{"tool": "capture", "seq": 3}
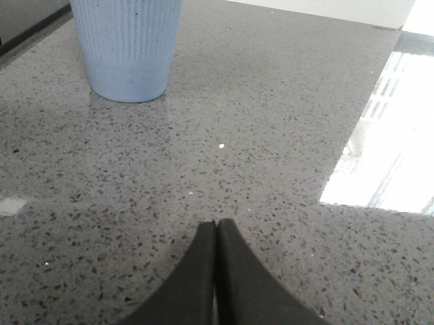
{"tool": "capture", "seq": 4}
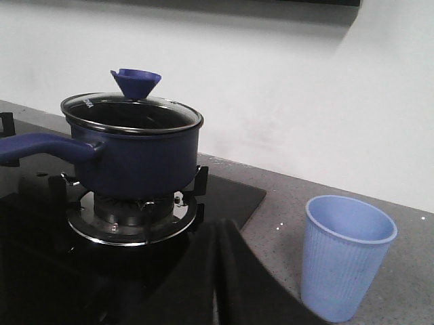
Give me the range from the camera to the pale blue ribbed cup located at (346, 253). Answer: Estimated at 28.5 cm.
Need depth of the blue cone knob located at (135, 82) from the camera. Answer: Around 38.5 cm.
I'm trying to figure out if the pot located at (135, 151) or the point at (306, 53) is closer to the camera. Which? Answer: I'd say the pot located at (135, 151).
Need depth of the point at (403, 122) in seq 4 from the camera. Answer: Close to 54.5 cm.
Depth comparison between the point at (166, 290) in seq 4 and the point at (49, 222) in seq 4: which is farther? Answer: I think the point at (49, 222) in seq 4.
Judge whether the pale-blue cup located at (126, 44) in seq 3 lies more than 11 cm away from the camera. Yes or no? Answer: Yes
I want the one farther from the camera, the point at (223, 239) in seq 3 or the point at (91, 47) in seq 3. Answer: The point at (91, 47) in seq 3 is farther.
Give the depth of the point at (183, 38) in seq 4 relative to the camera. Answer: It's about 64.8 cm away.
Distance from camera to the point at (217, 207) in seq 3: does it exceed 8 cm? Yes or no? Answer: Yes
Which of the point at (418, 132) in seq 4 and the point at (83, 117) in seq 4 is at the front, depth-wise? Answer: The point at (83, 117) in seq 4 sits closer.
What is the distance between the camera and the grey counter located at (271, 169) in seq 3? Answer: Looks like 20.0 cm.
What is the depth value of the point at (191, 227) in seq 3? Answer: Maybe 15.6 cm.
